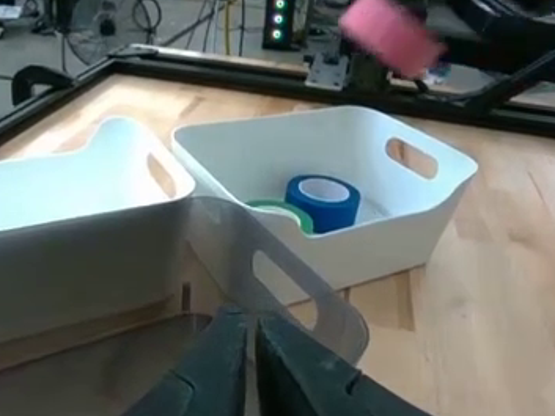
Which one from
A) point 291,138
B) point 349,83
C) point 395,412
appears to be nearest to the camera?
point 395,412

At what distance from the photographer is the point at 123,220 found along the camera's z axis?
0.28 m

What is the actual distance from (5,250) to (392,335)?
0.818ft

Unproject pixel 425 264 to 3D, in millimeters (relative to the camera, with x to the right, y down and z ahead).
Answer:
(118, 47, 431)

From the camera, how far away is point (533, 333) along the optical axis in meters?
0.38

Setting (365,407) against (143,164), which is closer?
(365,407)

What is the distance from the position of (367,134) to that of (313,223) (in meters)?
0.12

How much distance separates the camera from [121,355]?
298 millimetres

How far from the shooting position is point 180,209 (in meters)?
0.30

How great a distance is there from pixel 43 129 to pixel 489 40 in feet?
2.43

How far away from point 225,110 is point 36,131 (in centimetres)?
24.1

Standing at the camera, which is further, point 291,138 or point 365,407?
point 291,138

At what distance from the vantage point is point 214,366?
0.07 m

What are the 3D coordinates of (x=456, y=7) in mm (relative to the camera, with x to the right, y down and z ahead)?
(329, -375, 1033)

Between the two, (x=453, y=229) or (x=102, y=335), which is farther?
(x=453, y=229)

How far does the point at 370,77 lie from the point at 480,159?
20.6 centimetres

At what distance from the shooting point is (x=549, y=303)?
16.16 inches

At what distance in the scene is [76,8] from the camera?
10.391ft

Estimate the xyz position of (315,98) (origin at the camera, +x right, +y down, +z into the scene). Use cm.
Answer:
(5.1, -15.7, 75.9)

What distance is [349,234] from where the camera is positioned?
34.4 cm

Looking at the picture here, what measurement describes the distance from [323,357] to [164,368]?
23.6 cm

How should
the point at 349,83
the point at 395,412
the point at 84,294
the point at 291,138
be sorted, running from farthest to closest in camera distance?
the point at 349,83, the point at 291,138, the point at 84,294, the point at 395,412

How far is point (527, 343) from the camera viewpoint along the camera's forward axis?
36.8 centimetres
